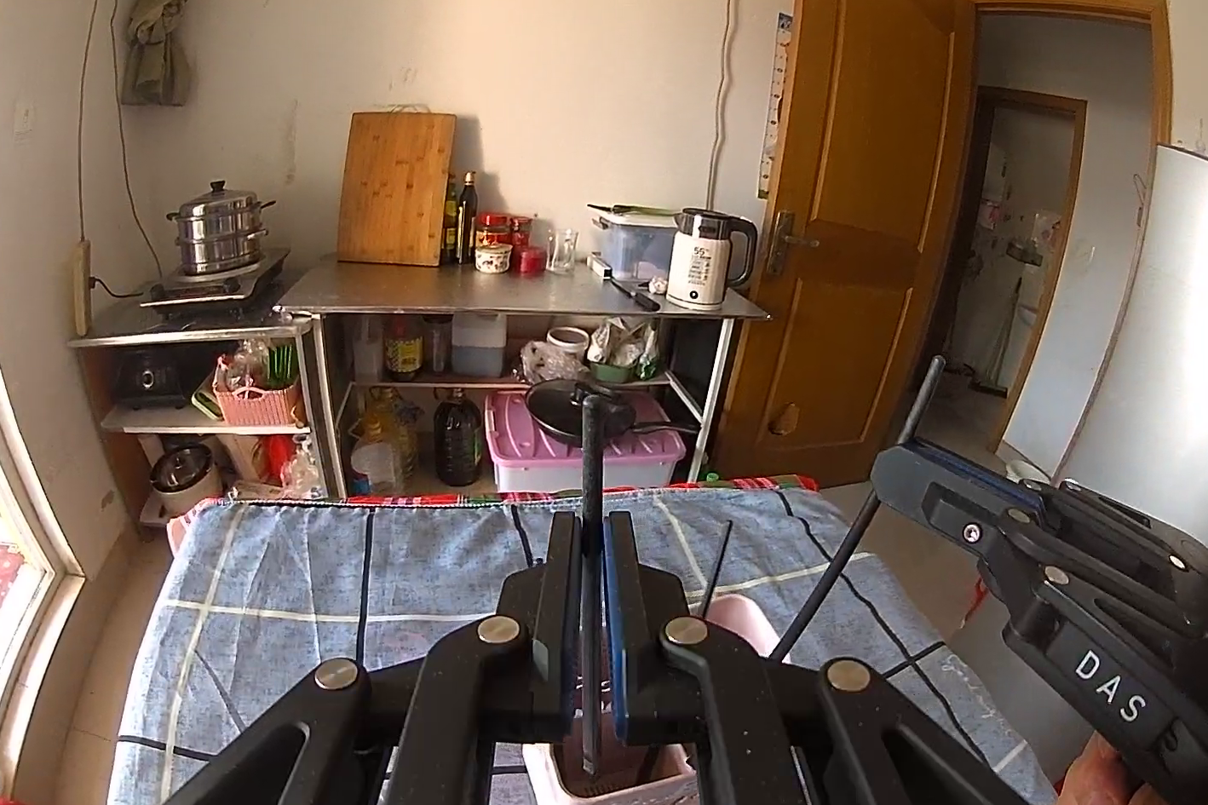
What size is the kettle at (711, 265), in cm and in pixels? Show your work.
True size ≈ 23.8 cm
Opposite edges: (707, 308), (717, 212)
Size in the image = √((717 − 707)² + (308 − 212)²) = 97 px
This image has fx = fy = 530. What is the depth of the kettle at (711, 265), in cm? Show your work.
Distance from the camera = focal length × true size / size in the image = 530 × 23.8 / 97 = 130.0 cm
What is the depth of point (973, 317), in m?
2.877
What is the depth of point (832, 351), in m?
1.574
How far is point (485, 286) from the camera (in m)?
1.285
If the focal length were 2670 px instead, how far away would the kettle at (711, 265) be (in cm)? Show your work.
Distance from the camera = focal length × true size / size in the image = 2670 × 23.8 / 97 = 655.1 cm
